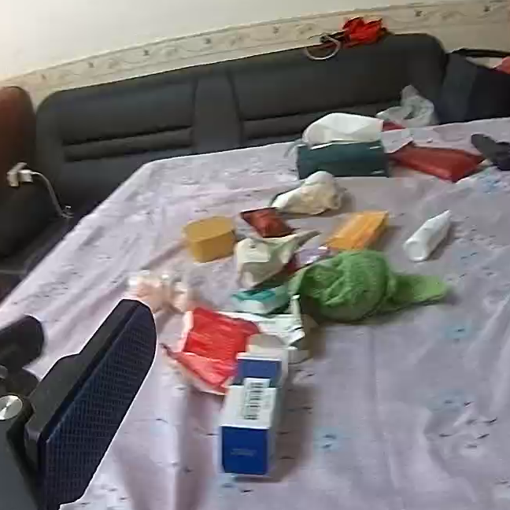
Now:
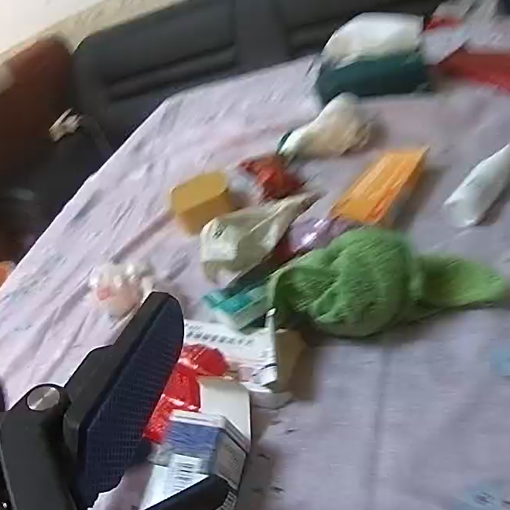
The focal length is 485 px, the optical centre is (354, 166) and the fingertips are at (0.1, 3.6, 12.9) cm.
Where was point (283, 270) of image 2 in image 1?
[308, 267]
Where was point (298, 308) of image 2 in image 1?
[314, 295]
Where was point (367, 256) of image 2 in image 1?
[362, 263]
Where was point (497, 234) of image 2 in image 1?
[440, 265]
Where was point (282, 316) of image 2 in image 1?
[302, 302]
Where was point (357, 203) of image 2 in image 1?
[342, 240]
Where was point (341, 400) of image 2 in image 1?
[344, 356]
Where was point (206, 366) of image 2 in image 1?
[251, 330]
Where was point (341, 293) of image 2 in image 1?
[347, 282]
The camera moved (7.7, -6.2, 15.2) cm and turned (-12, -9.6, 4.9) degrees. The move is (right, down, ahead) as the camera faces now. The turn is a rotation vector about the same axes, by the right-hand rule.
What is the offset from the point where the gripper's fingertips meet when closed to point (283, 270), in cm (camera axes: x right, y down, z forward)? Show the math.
In image 1: (308, 267)
Lens distortion: small
With the camera's turn undone = (308, 267) rotated by (12, 9.6, -4.9) degrees = (394, 164)
Parallax in x = 394 - 283 = 111 px
Pixels from centre = 394 - 354 = 40 px
Depth = (focal length * move right - pixels from centre * move ahead) / parallax = (485 * 7.7 - 40 * 15.2) / 111 = (3734.5 - 608) / 111 = 3126.5 / 111 = 28.2 cm
Right of the camera = (x - centre x) * depth / focal length = (283 - 354) * 28.2 / 485 = -4.1 cm
Down from the camera = (y - centre y) * depth / focal length = (270 - 166) * 28.2 / 485 = 6.0 cm
Offset = (right, down, depth) - fingertips = (-4.1, 6.0, 28.2) - (0.1, 3.6, 12.9) = (-4.2, 2.4, 15.3) cm
Between the fingers? no
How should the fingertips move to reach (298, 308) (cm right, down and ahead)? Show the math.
In image 1: (314, 295)
Lens distortion: small
With the camera's turn undone = (314, 295) rotated by (12, 9.6, -4.9) degrees = (402, 190)
Parallax in y = 190 - 308 = -118 px
Pixels from centre = 190 - 166 = 24 px
Depth = (focal length * move down - pixels from centre * move ahead) / parallax = (485 * (-6.2) - 24 * 15.2) / (-118) = (-3007 - 364.8) / (-118) = -3371.8 / (-118) = 28.6 cm
Right of the camera: about -3.4 cm
Down from the camera: about 8.6 cm
Offset = (right, down, depth) - fingertips = (-3.4, 8.6, 28.6) - (0.1, 3.6, 12.9) = (-3.5, 5.0, 15.7) cm
Between the fingers? no
